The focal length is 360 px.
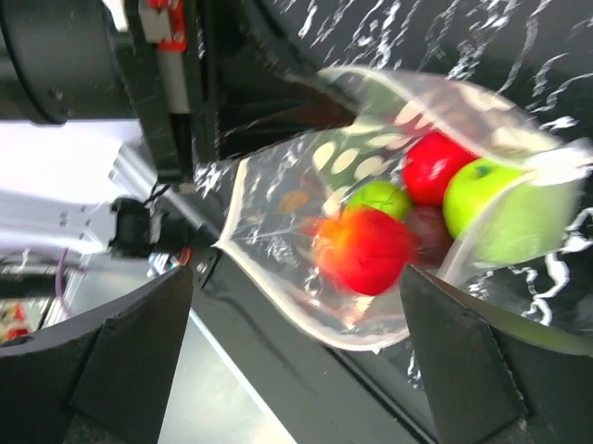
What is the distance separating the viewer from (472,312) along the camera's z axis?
0.093 meters

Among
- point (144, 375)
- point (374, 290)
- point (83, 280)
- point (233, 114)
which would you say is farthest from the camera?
point (83, 280)

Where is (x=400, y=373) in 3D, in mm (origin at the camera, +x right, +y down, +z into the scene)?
(107, 157, 384)

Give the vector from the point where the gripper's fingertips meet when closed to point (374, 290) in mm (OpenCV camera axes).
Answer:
(57, 29, 122)

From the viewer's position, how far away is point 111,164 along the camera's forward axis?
2.604 ft

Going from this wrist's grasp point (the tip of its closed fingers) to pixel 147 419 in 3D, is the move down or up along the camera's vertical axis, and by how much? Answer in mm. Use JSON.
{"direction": "down", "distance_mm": 37}

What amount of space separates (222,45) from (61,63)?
0.053m

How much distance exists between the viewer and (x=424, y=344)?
12.2 cm

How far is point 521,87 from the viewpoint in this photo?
1.137 feet

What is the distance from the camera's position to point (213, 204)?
58.6 centimetres

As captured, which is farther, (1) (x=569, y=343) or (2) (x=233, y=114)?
(2) (x=233, y=114)

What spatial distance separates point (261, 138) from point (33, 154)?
704mm

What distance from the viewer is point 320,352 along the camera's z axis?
0.441m

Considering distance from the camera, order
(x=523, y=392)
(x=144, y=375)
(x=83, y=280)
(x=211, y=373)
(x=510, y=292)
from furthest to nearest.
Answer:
1. (x=83, y=280)
2. (x=211, y=373)
3. (x=510, y=292)
4. (x=144, y=375)
5. (x=523, y=392)

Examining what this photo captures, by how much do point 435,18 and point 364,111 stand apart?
0.277m

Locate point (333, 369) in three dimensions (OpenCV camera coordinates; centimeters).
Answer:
(3.9, 17.0, 42.8)

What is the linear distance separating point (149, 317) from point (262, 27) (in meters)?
0.106

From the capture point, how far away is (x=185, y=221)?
1.994 ft

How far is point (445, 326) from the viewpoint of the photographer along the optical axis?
10.5 cm

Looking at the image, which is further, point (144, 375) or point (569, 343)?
point (144, 375)

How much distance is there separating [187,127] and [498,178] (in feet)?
0.721

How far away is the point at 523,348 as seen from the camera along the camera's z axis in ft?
0.225

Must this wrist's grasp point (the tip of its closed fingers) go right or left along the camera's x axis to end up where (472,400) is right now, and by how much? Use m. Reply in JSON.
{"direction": "right", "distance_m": 0.044}

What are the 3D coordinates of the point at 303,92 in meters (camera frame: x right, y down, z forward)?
(0.001, -0.060, 0.164)

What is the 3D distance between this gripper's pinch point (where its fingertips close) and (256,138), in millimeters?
76

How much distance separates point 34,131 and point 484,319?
2.663 feet

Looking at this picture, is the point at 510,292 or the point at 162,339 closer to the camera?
the point at 162,339
